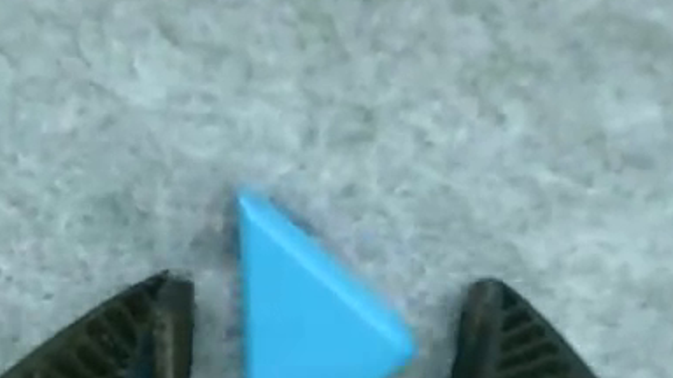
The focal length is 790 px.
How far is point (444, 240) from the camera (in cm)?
11.6
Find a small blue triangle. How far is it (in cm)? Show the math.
Location: (325, 342)
Endpoints: (247, 341), (409, 335)
Size in pixels = sqrt((409 - 247)**2 + (341 - 335)**2) = 162 px
Actual size ~ 2.3 cm
Depth = focal length * actual size / size in pixels = 790 * 2.3 / 162 = 11.2 cm
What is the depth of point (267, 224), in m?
0.107
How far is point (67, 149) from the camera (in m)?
0.113
